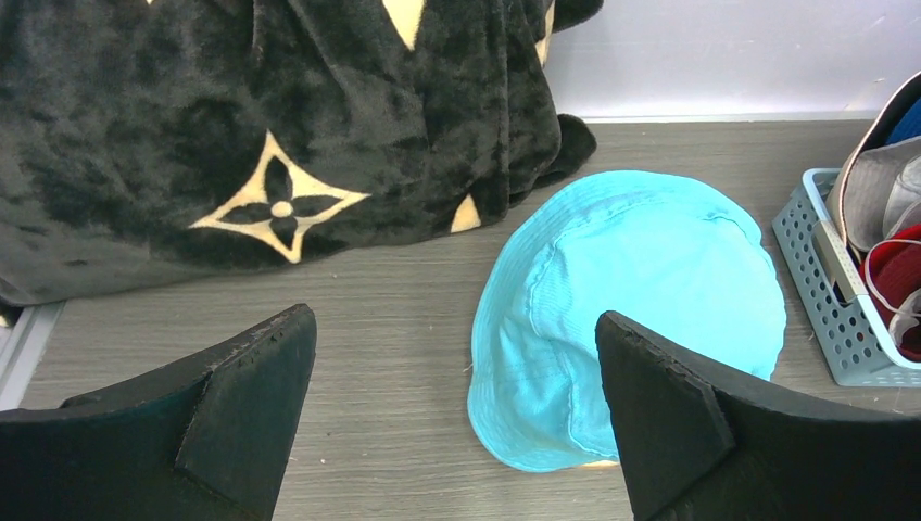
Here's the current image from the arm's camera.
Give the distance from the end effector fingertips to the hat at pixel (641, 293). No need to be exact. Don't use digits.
thirteen centimetres
